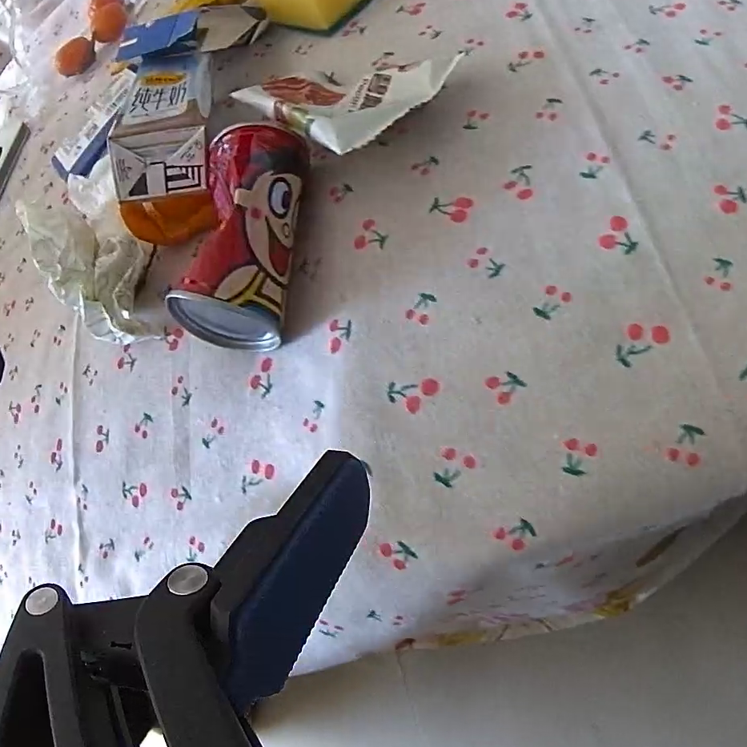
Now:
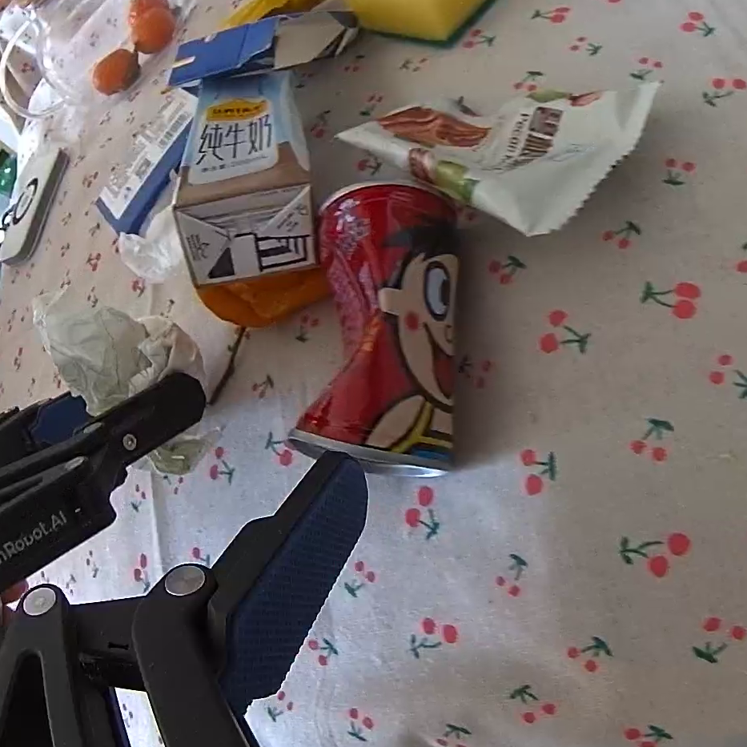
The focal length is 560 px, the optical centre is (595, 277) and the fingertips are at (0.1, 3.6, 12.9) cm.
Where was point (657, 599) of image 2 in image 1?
[410, 431]
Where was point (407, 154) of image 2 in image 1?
[273, 105]
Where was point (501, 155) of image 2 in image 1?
[345, 110]
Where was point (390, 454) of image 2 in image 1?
[231, 307]
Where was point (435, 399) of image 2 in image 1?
[268, 272]
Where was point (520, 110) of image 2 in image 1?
[365, 77]
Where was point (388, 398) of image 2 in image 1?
[232, 264]
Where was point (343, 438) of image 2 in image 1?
[199, 291]
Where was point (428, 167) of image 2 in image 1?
[285, 113]
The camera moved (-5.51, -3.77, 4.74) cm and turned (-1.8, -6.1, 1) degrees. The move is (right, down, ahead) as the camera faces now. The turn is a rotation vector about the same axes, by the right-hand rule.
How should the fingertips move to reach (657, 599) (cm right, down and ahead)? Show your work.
Same point in image 1: (410, 431)
Lens distortion: too large to triangulate
Depth by eye ≈ 12.4 cm
Right of the camera ≈ 1.6 cm
Down from the camera ≈ 8.1 cm
From the fingertips = (right, down, depth) - fingertips = (1.6, 8.1, 12.4) - (0.1, 3.6, 12.9) = (1.5, 4.5, -0.5) cm
If I closed now, would that point be between the fingertips? no
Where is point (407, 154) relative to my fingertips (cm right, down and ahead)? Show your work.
Same point in image 1: (273, 105)
Lens distortion: too large to triangulate
Depth by eye ≈ 17.1 cm
Right of the camera ≈ -6.1 cm
Down from the camera ≈ -4.0 cm
From the fingertips = (right, down, depth) - fingertips = (-6.1, -4.0, 17.1) - (0.1, 3.6, 12.9) = (-6.2, -7.6, 4.2) cm
If I closed now, would that point be between the fingertips? no
